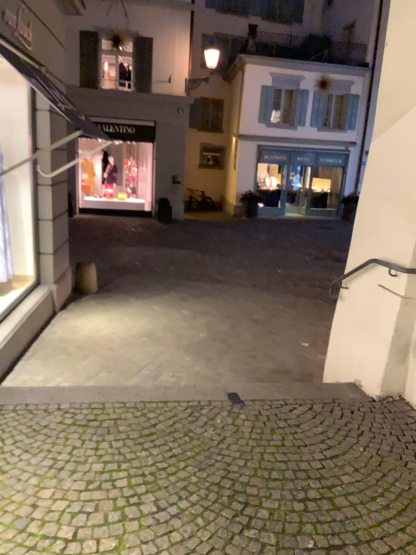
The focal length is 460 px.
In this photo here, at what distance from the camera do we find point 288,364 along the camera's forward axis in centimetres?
452

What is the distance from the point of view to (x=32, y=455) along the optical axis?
2.20m

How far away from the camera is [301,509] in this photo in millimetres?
1927

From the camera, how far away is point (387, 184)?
10.6 ft

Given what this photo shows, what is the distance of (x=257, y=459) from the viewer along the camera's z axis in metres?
2.27

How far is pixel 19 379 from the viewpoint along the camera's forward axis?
3.79 metres

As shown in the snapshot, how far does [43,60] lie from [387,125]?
11.1 feet

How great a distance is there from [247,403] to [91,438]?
99 centimetres

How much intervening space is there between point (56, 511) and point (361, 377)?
2.18 metres

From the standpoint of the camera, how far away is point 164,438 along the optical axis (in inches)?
96.1

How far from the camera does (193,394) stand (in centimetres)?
298

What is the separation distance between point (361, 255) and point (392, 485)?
66.2 inches

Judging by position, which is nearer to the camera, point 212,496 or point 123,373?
point 212,496

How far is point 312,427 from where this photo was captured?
2625mm

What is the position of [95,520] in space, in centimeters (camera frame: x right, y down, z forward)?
(-44, 97, 181)

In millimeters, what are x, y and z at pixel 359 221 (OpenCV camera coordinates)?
(1118, -368, 3400)

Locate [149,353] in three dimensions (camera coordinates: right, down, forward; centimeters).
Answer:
(-57, 81, 460)

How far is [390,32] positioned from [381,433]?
2.69 meters

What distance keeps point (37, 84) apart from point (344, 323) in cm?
288

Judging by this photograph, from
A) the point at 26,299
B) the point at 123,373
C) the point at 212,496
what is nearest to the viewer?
the point at 212,496

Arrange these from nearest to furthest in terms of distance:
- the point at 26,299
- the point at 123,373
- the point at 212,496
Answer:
the point at 212,496 < the point at 123,373 < the point at 26,299

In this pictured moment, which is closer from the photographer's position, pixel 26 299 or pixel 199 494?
pixel 199 494
